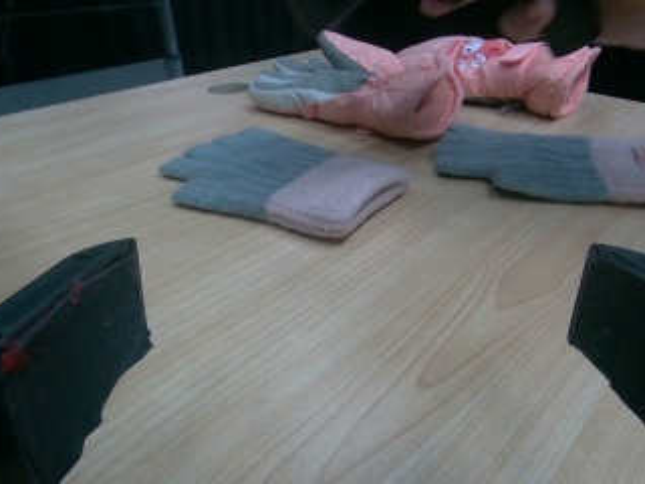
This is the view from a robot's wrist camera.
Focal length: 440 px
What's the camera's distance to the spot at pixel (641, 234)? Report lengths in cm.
23.8

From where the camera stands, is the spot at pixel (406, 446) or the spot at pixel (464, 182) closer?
spot at pixel (406, 446)

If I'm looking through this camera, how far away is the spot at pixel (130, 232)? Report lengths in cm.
24.1

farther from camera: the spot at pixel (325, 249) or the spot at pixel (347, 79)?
spot at pixel (347, 79)

